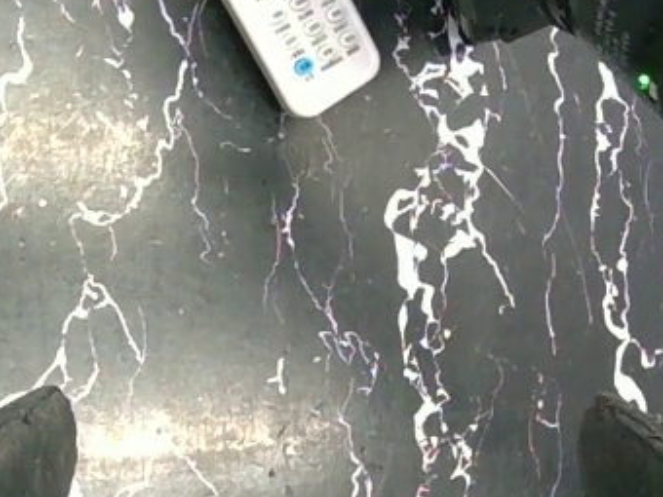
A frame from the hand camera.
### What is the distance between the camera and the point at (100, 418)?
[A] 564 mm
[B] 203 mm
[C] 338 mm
[C]

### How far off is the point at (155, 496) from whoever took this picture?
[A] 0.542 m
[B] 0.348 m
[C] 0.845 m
[B]

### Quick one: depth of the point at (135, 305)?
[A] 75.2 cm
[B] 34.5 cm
[B]

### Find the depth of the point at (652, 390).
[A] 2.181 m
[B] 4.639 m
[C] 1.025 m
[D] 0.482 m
[D]

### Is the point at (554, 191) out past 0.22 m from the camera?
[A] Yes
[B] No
[A]

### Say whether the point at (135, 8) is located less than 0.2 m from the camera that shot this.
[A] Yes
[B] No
[B]

